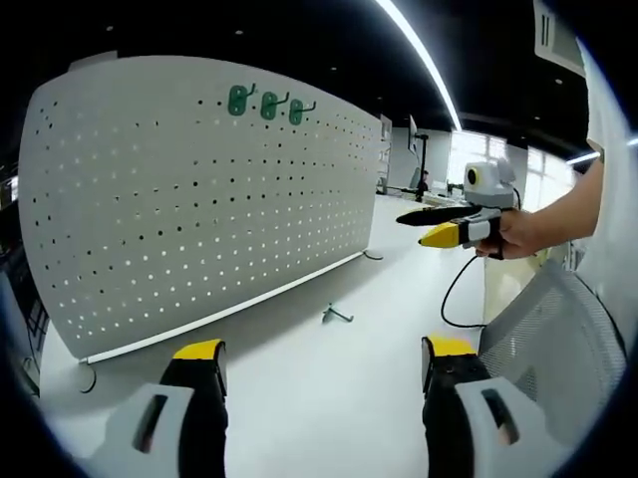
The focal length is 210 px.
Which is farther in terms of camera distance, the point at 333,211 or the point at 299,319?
the point at 333,211

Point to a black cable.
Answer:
[444, 302]

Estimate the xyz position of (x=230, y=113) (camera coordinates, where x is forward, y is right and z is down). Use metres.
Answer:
(0.213, -0.117, -0.167)

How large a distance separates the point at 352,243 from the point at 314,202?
190mm

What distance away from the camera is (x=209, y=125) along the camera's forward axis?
7.88 inches

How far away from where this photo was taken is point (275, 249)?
34.6cm

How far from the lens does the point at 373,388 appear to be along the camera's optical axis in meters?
0.202

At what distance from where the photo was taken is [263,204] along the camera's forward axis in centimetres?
30.2

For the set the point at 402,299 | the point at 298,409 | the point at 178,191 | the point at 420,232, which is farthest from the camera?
the point at 420,232

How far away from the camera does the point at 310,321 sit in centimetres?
31.6

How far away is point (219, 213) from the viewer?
0.829 feet

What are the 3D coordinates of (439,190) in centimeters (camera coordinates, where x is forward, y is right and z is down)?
(346.9, 220.4, -100.9)

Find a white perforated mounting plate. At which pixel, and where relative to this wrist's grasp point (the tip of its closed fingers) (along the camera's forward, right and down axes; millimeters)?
(199, 189), offset (97, -148, -117)

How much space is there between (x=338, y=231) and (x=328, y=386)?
32.9 centimetres

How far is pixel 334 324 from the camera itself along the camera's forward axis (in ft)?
1.032

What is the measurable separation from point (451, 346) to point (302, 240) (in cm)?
33.0

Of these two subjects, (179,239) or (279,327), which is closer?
(179,239)

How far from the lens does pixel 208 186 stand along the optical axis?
22.9cm

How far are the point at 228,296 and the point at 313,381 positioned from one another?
0.592ft
